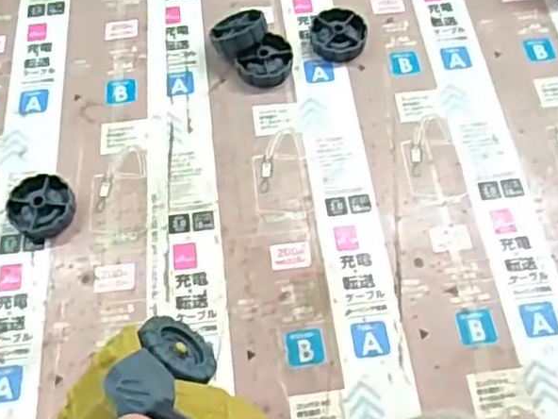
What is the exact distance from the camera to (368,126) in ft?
1.421

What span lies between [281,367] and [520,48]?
10.99 inches

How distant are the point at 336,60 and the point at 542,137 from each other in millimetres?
144

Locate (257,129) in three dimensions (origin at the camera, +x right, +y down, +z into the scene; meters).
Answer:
(-0.014, -0.052, 0.433)

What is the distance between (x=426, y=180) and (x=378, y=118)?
5.4 centimetres

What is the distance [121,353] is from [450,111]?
0.272 m

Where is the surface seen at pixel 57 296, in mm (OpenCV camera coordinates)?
(-126, 50, 382)

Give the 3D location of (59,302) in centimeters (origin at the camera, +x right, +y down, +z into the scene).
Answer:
(-12.5, 5.3, 38.0)

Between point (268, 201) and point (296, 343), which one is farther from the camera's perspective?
point (268, 201)

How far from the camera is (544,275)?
1.263ft

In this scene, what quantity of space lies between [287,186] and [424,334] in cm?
12.1

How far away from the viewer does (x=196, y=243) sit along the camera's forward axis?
39.4 centimetres

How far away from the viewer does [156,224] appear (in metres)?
0.400

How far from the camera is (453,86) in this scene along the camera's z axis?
450 mm

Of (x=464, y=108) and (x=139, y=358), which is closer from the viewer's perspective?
(x=139, y=358)

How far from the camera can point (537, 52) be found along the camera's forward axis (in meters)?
0.463

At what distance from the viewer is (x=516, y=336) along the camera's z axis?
366 mm

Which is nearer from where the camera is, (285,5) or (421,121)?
(421,121)

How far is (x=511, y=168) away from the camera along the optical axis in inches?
16.41

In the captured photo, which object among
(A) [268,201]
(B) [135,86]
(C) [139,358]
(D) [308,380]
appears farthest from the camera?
(B) [135,86]

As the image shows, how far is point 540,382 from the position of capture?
0.355 meters

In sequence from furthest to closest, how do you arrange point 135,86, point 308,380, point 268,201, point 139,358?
point 135,86
point 268,201
point 308,380
point 139,358

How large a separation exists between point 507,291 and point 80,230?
0.830 feet
